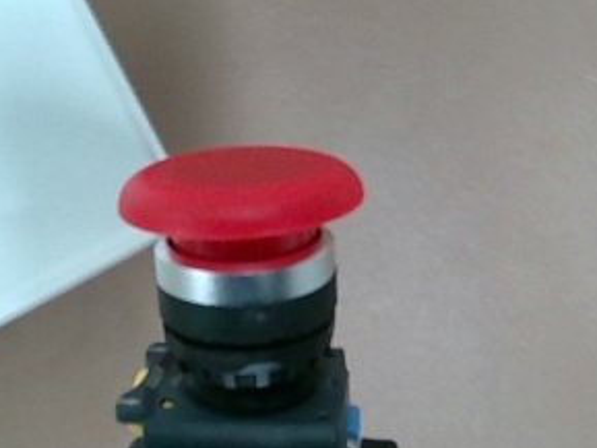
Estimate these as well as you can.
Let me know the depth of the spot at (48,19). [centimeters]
I'd say 24.9 cm.

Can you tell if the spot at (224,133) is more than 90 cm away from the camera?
Nope

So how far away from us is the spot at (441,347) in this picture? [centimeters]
41.4 cm or so.

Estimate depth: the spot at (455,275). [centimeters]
Maybe 41.0 cm.

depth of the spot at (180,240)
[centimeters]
The depth is 12.4 cm.

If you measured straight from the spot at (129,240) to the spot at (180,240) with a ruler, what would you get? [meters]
Around 0.135 m.

